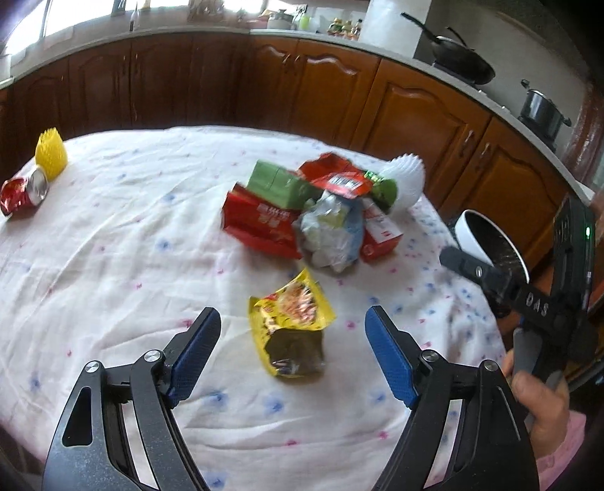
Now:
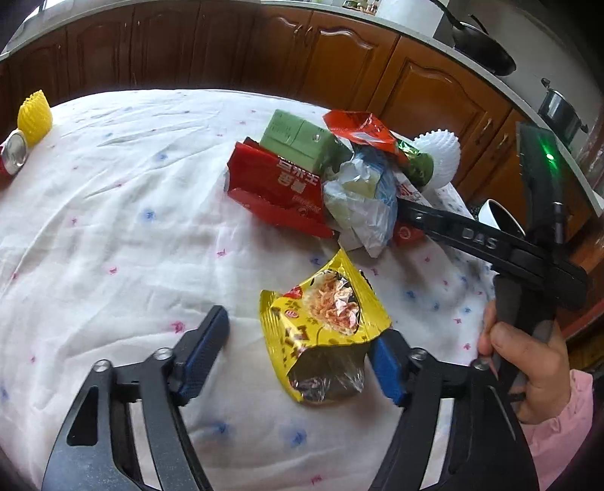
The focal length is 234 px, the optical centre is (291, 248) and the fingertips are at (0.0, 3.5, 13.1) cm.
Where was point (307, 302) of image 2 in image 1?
[280, 303]
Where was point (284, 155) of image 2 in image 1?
[264, 197]
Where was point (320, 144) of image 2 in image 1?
[290, 188]
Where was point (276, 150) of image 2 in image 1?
[259, 193]
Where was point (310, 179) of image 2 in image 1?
[282, 217]
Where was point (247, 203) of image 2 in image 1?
[237, 235]
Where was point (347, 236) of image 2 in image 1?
[318, 255]
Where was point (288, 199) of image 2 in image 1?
[267, 232]
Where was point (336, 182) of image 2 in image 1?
[312, 214]
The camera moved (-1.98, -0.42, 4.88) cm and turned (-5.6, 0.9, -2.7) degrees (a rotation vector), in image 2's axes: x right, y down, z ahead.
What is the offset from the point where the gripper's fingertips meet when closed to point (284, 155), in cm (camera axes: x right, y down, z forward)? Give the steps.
Same point in image 1: (264, 197)
Lens distortion: small
Without the rotation = (264, 197) rotated by (5.6, -0.9, 2.7) degrees = (263, 171)
Disparity in x = 263 - 284 = -21 px
Pixels from centre = 263 - 291 = -28 px
Depth = (focal length * move right - pixels from centre * move ahead) / disparity = (234 * (-1.98) - (-28) * 4.88) / (-21) = (-463.32 - (-136.64)) / (-21) = -326.68 / (-21) = 15.6 cm
Right of the camera: about -0.5 cm
Down from the camera: about -6.5 cm
Offset = (right, down, depth) - fingertips = (-0.5, -6.5, 15.6) - (0.0, 3.5, 13.1) = (-0.5, -10.0, 2.5) cm
Would the fingertips close on that exact spot? no
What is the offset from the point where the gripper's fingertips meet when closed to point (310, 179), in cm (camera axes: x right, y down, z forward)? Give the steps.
Same point in image 1: (282, 217)
Lens distortion: small
Without the rotation = (282, 217) rotated by (5.6, -0.9, 2.7) degrees = (280, 193)
Disparity in x = 280 - 310 = -30 px
Pixels from centre = 280 - 291 = -11 px
Depth = (focal length * move right - pixels from centre * move ahead) / disparity = (234 * (-1.98) - (-11) * 4.88) / (-30) = (-463.32 - (-53.68)) / (-30) = -409.64 / (-30) = 13.7 cm
Right of the camera: about 1.2 cm
Down from the camera: about -4.2 cm
Offset = (right, down, depth) - fingertips = (1.2, -4.2, 13.7) - (0.0, 3.5, 13.1) = (1.2, -7.7, 0.6) cm
Would the fingertips close on that exact spot? no
